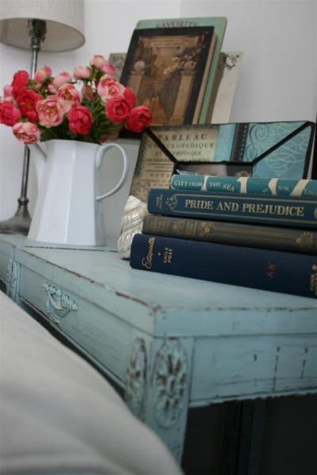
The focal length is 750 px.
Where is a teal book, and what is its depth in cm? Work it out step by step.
Pixel: (216, 53)
Edge pixels: (183, 18), (209, 121)
Apparent size = √((209 - 183)² + (121 - 18)²) = 106 px
Real size ≈ 22.6 cm
Distance from the camera = focal length × real size / apparent size = 750 × 22.6 / 106 = 159.9 cm
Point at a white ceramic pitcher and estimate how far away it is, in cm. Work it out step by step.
Pixel: (71, 192)
Edge pixels: (63, 243), (78, 142)
Apparent size = √((78 - 63)² + (243 - 142)²) = 102 px
Real size ≈ 20.2 cm
Distance from the camera = focal length × real size / apparent size = 750 × 20.2 / 102 = 148.5 cm
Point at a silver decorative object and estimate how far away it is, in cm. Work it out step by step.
Pixel: (131, 224)
Edge pixels: (122, 258), (138, 199)
Apparent size = √((138 - 122)² + (258 - 199)²) = 61 px
Real size ≈ 10.6 cm
Distance from the camera = focal length × real size / apparent size = 750 × 10.6 / 61 = 130.3 cm
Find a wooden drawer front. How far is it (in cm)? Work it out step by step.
Pixel: (80, 321)
Edge pixels: (21, 274), (127, 359)
Apparent size = √((127 - 21)² + (359 - 274)²) = 136 px
Real size ≈ 19.3 cm
Distance from the camera = focal length × real size / apparent size = 750 × 19.3 / 136 = 106.4 cm
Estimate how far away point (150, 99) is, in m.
1.63
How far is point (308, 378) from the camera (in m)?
1.00
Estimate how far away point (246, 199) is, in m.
1.10
